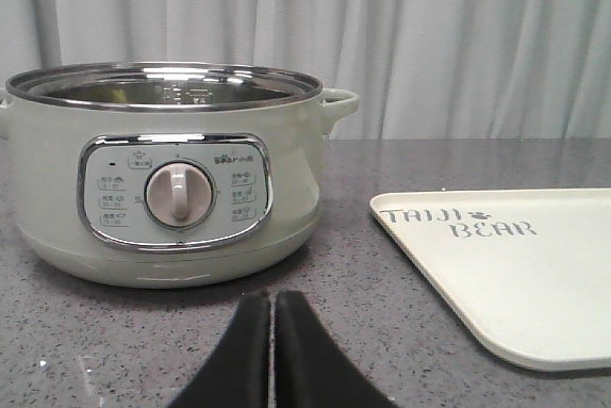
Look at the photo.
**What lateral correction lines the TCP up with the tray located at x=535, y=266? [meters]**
right by 0.215

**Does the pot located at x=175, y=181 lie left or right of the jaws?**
left

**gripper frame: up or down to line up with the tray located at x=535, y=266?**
down

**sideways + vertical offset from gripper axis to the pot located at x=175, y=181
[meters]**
left by 0.051, then down by 0.032

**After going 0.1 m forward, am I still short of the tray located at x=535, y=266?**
Yes.

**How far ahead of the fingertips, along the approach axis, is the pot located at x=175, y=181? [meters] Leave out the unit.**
0.187

